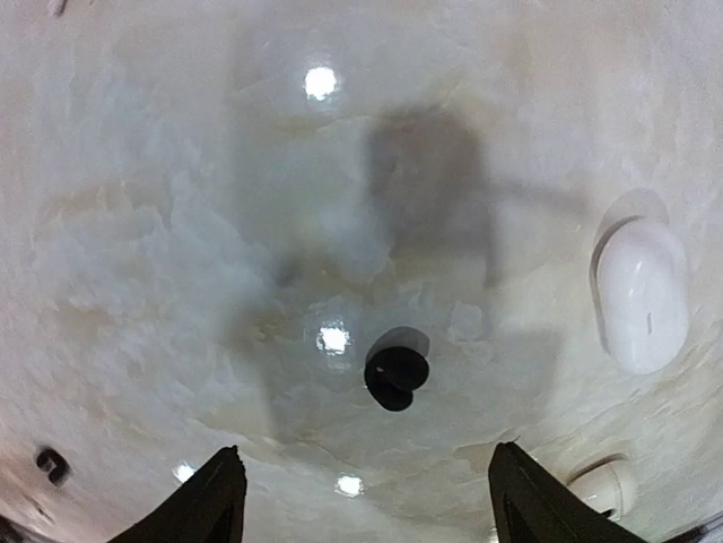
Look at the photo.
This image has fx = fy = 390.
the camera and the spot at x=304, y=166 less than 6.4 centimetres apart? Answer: no
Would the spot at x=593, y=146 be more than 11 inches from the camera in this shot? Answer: no
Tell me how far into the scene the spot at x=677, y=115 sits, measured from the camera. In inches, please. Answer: roughly 4.3 inches
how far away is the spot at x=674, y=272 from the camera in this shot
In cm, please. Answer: roughly 11.0 centimetres
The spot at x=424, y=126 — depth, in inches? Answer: roughly 4.6 inches
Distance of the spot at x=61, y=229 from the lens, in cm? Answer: roughly 12.9 centimetres
